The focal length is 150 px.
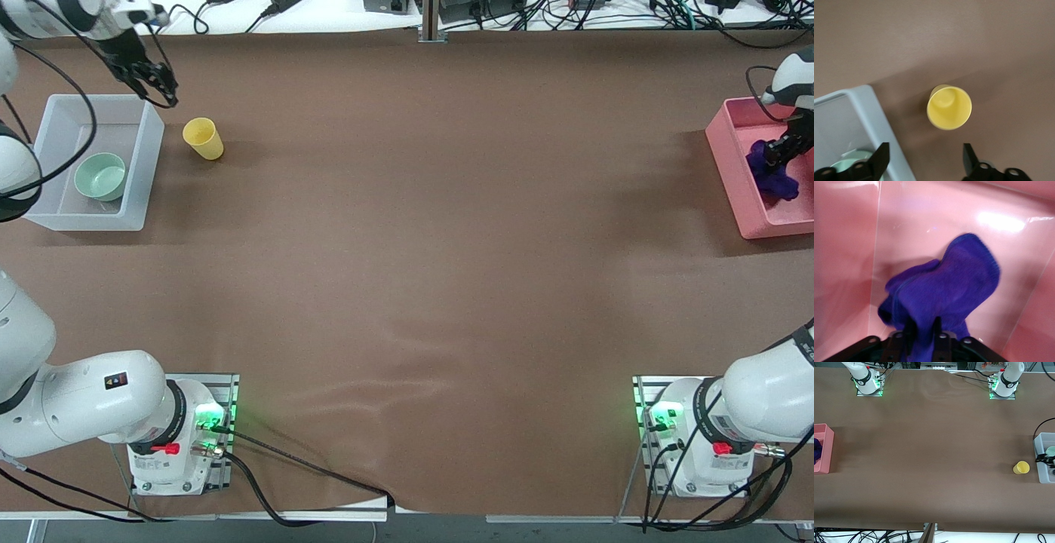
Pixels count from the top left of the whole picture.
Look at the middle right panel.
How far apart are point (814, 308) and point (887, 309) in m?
0.07

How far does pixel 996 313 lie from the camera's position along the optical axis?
21.3cm

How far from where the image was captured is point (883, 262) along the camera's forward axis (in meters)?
0.19

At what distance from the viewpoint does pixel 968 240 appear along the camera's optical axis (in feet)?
0.56

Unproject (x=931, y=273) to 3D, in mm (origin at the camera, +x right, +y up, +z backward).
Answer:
(-4, -1, -156)

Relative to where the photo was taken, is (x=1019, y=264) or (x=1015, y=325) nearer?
(x=1019, y=264)

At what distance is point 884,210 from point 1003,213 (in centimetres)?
13.5

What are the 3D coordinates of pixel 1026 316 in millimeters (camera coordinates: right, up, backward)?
(130, -63, -205)

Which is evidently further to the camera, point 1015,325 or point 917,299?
point 1015,325

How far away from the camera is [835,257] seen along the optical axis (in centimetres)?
11.9

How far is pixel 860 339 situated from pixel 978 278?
182mm

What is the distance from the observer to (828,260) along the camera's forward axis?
11.2 centimetres

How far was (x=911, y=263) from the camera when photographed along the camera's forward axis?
0.19 metres

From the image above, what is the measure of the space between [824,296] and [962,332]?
0.534 ft

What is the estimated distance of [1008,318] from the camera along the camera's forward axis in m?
0.21

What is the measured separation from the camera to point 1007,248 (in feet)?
0.59

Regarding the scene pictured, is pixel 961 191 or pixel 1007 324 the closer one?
pixel 961 191
